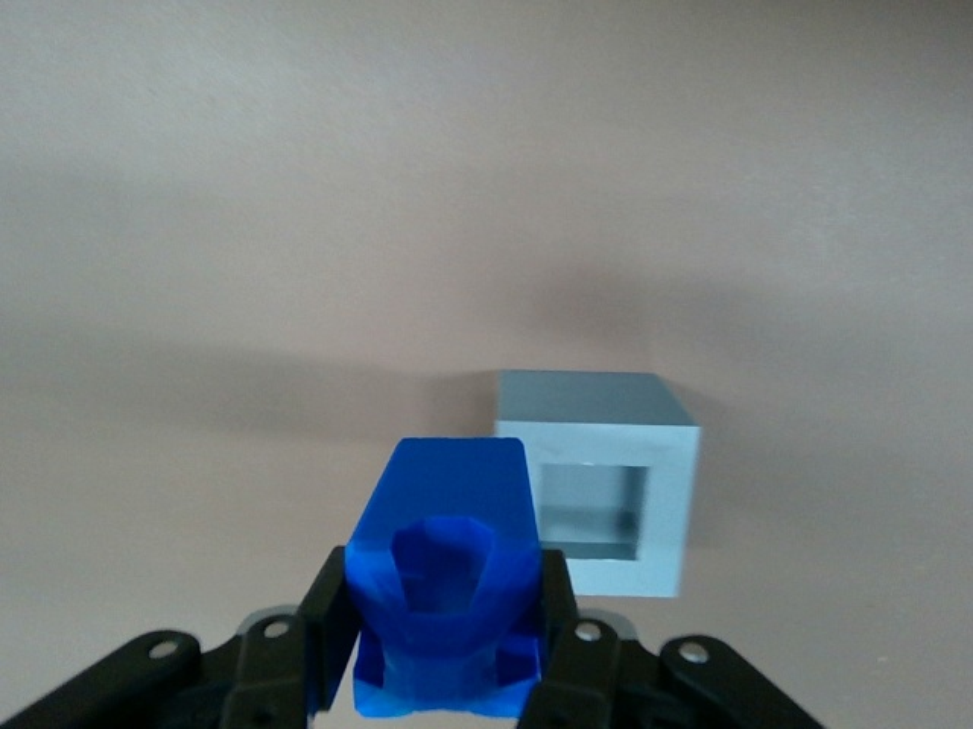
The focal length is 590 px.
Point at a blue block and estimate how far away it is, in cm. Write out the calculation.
Position in the image: (444, 547)
Endpoints: (347, 577), (540, 577)
Apparent size = 540 - 347 = 193 px
Actual size ≈ 4.5 cm
Depth = focal length · actual size / apparent size = 590 · 4.5 / 193 = 13.8 cm
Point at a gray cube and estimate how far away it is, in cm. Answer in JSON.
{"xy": [610, 439], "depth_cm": 25.9}
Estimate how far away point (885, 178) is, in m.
0.30
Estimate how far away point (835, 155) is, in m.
0.30
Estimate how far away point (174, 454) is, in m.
0.35
